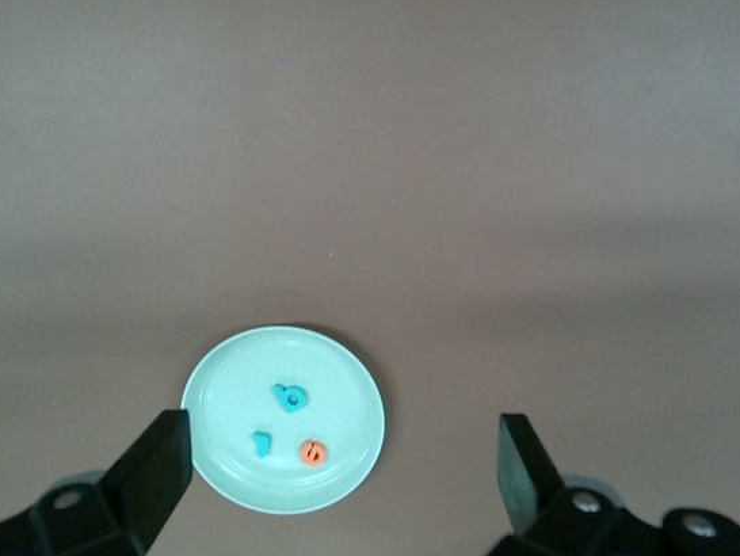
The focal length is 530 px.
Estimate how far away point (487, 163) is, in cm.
48.4
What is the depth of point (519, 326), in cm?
51.1
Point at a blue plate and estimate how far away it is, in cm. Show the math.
Pixel: (250, 435)
Opposite edges: (266, 327), (304, 511)
Span in pixels = √((304 - 266)² + (511 - 327)²) = 188 px
True span ≈ 19.2 cm
Depth = focal length · true span / span in pixels = 530 · 19.2 / 188 = 54.1 cm
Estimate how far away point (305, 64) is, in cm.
47.0
